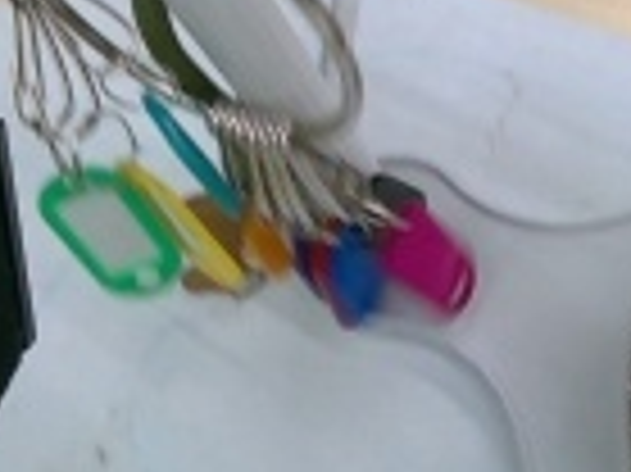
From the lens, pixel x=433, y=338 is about 30.4 cm away.
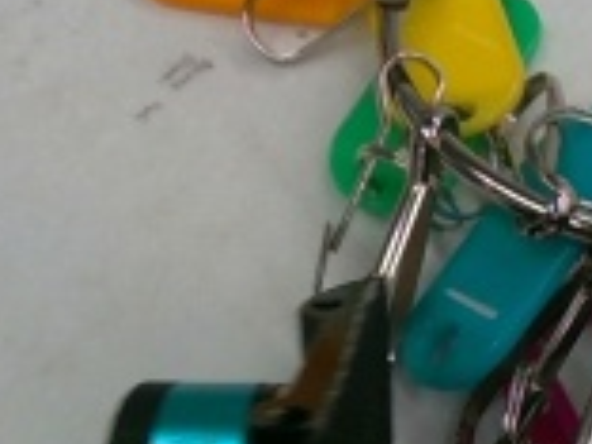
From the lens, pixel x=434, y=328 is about 10.9 cm away.
